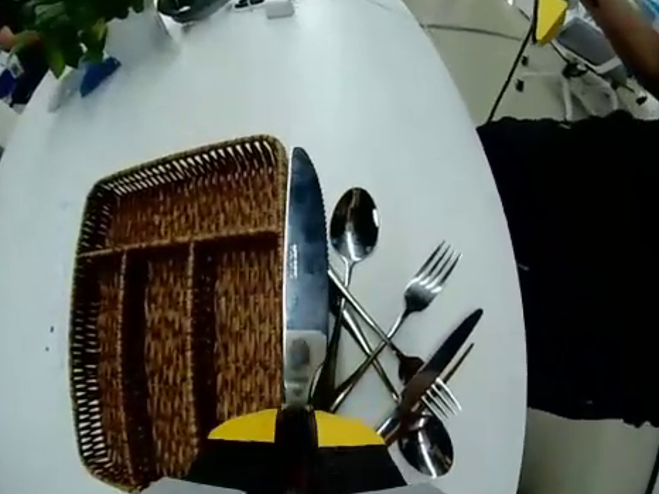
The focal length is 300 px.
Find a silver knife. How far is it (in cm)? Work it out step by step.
Pixel: (304, 271)
Opposite edges: (284, 276), (327, 276)
Size in pixels = 327 − 284 = 43 px
Physical size ≈ 1.6 cm
Distance from the camera = focal length × physical size ÷ size in pixels = 300 × 1.6 ÷ 43 = 11.2 cm
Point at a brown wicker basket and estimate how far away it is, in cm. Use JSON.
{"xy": [133, 324], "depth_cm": 26.9}
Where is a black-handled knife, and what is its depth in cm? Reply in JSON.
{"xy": [440, 360], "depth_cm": 22.3}
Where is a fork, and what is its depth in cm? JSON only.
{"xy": [424, 280], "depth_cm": 25.1}
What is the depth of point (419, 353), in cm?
23.7
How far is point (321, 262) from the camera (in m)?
0.112
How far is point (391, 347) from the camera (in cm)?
23.9
